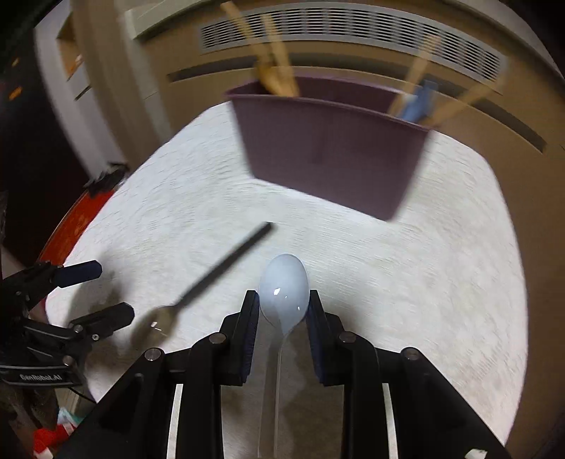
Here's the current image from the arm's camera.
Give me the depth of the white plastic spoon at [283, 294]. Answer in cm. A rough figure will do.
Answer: 13 cm
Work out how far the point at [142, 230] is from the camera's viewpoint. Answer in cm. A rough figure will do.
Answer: 22 cm
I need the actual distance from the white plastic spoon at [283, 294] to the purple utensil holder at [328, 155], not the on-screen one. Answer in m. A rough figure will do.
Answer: 0.12 m
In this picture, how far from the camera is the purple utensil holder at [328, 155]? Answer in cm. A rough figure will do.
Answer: 17 cm
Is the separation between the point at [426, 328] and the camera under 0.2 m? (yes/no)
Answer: Yes
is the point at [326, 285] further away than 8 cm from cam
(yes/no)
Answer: Yes
